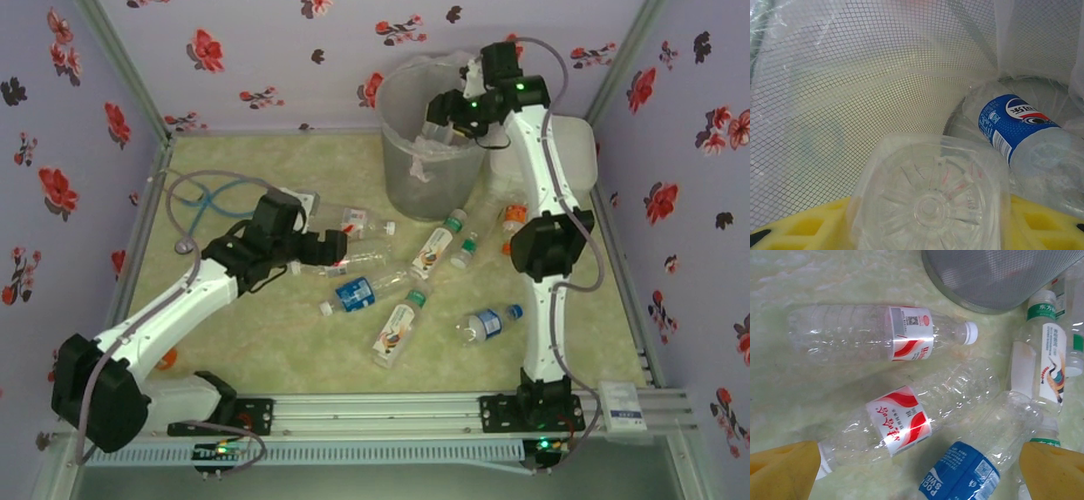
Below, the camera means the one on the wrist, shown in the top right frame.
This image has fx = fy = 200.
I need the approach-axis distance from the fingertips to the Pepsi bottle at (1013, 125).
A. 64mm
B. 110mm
B.
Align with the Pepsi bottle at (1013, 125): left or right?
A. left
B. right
B.
